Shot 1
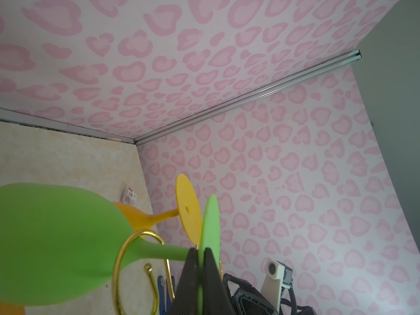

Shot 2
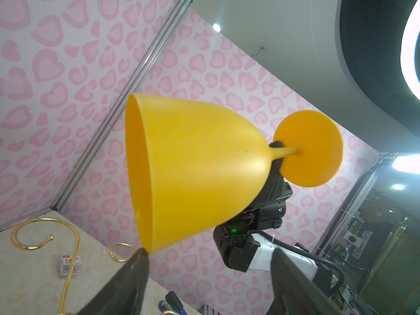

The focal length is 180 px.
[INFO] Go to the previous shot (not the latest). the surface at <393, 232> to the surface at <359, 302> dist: 277 mm
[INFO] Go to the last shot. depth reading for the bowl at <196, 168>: 86 mm
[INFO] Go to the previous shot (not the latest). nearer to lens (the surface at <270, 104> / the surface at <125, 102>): the surface at <125, 102>
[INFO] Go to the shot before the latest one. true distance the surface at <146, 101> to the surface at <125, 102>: 61 mm
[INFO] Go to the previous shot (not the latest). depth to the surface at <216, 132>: 793 mm
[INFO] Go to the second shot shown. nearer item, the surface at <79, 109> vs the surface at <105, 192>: the surface at <79, 109>
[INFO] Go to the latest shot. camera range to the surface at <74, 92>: 507 mm
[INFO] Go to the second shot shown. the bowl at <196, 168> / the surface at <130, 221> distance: 785 mm
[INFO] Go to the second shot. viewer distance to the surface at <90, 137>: 681 mm
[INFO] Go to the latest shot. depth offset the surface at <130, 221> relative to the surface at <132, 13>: 213 mm
